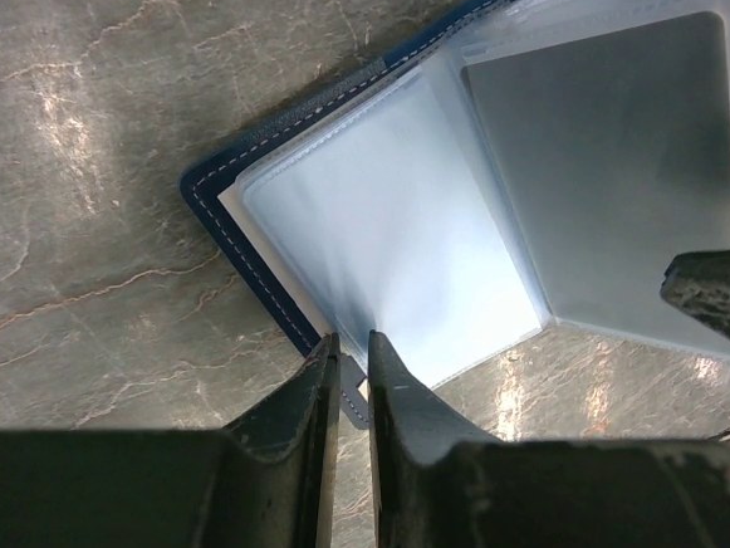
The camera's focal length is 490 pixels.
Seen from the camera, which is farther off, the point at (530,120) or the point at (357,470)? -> the point at (357,470)
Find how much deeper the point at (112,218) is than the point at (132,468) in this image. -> about 8.7 cm
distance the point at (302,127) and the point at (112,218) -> about 5.1 cm
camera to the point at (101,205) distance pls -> about 11.6 cm
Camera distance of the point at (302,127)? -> about 12.4 cm
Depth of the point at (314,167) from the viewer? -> about 12.6 cm
